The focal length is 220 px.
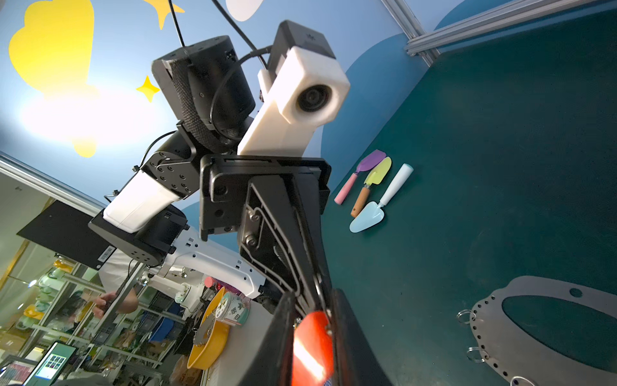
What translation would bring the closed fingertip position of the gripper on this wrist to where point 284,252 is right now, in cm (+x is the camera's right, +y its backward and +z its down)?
(-1.4, -3.2, -0.9)

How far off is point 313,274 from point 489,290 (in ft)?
1.006

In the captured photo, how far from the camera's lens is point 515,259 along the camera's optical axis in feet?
0.932

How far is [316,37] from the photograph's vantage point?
119 millimetres

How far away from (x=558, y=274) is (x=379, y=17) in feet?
2.359

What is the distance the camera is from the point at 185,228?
413 mm

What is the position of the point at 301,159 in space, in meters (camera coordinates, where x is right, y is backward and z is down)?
(-0.007, -0.171, -0.012)

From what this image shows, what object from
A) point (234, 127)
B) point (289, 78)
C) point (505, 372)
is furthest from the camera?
point (505, 372)

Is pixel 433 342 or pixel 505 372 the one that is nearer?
pixel 505 372

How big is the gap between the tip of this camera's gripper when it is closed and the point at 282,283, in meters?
0.041

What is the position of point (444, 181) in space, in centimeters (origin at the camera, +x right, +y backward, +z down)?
(26.8, -43.3, 1.1)

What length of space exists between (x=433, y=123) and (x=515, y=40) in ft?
0.742

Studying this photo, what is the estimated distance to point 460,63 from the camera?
59.6cm

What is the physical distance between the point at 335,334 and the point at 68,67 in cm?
86.9

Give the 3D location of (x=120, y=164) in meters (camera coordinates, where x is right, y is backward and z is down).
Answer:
(-0.577, -0.656, -0.032)

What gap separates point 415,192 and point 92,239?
102.2 centimetres

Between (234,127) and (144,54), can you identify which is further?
(144,54)

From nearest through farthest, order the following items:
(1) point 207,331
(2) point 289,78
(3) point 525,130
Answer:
(2) point 289,78
(3) point 525,130
(1) point 207,331

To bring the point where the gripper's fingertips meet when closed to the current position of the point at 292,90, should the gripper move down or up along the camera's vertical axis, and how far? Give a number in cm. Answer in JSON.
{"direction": "up", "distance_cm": 9.0}

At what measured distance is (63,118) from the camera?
59.6 cm

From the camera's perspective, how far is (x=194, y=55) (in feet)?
0.553

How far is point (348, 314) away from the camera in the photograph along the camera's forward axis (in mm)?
78

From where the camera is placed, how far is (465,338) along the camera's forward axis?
281 millimetres

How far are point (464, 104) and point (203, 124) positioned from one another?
1.837ft

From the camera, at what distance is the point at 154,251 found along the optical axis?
1.223 feet

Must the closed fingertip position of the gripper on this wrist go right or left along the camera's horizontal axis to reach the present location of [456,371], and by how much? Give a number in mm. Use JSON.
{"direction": "right", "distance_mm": 183}

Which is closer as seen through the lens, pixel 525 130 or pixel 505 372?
pixel 505 372
